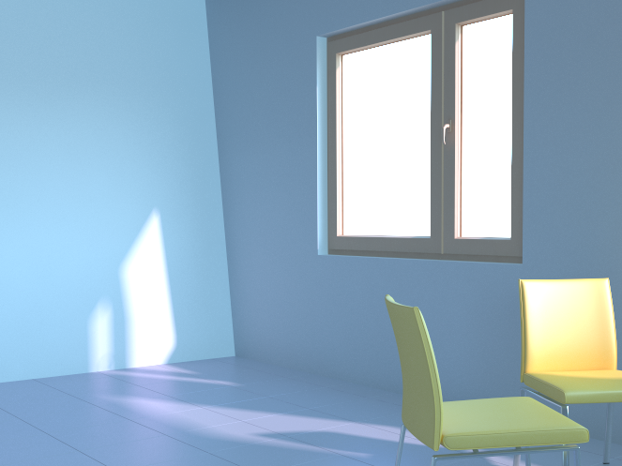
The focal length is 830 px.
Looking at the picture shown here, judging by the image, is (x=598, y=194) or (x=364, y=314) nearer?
(x=598, y=194)

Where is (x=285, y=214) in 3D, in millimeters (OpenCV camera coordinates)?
(-155, -114, 5125)

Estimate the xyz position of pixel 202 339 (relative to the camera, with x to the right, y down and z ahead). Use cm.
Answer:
(-72, 71, 547)

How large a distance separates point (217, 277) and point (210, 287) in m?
0.09

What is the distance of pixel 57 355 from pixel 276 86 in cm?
209

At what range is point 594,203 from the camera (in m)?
3.42

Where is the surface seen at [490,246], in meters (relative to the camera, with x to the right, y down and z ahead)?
(0.85, 0.06, 3.93)

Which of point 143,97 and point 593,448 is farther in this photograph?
point 143,97

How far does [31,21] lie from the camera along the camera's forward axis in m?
5.05

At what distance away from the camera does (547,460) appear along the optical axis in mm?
3119

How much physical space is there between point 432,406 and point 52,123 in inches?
144

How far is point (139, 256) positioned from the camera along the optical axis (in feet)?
17.3

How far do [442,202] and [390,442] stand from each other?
1.32 m

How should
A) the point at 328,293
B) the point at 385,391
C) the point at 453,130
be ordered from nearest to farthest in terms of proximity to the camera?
1. the point at 453,130
2. the point at 385,391
3. the point at 328,293

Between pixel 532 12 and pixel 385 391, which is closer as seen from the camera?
pixel 532 12

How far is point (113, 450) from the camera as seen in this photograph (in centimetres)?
331

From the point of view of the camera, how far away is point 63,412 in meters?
3.99

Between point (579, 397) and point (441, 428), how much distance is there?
27.3 inches

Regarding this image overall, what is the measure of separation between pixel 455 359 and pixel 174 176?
94.0 inches

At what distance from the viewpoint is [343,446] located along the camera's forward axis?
3.34 m

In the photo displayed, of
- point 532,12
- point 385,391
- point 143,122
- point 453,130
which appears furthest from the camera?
point 143,122

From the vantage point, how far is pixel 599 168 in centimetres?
340

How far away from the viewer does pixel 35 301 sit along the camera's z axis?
4.85 meters
